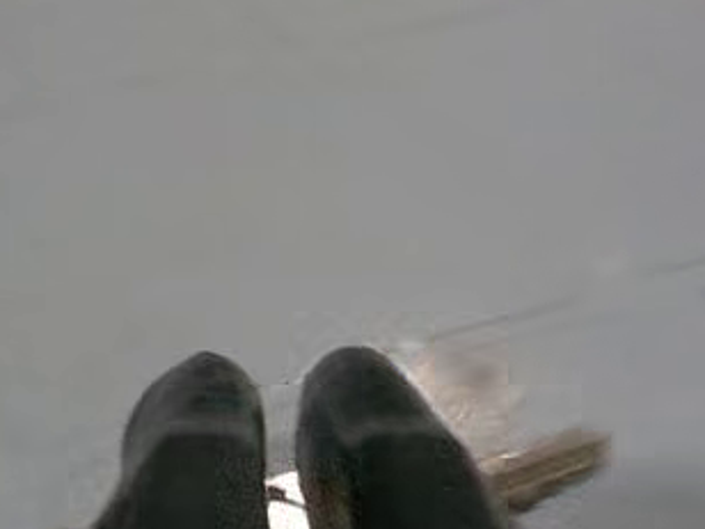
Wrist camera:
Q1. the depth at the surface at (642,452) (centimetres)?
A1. 13.7 cm

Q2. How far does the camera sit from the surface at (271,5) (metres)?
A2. 0.254 m

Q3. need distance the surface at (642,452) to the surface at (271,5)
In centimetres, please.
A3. 16.4 cm

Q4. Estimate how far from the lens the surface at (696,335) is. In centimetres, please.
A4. 15.6 cm

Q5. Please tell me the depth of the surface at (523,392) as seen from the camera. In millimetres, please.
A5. 144 mm

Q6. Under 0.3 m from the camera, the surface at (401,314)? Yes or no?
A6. yes

